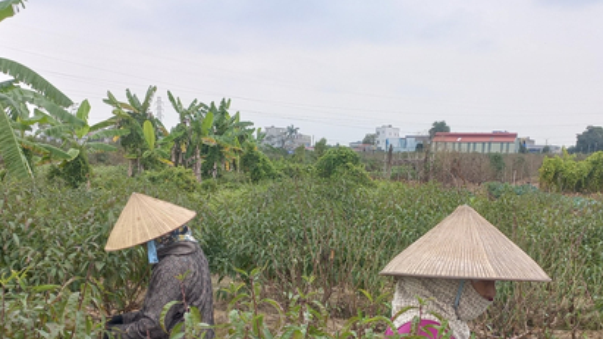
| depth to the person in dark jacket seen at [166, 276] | 2.58 metres |
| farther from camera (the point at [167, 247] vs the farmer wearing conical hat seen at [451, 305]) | the point at [167, 247] |
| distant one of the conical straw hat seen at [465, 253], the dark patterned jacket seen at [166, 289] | the dark patterned jacket |
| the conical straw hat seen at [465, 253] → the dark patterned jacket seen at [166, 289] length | 1.19 metres |
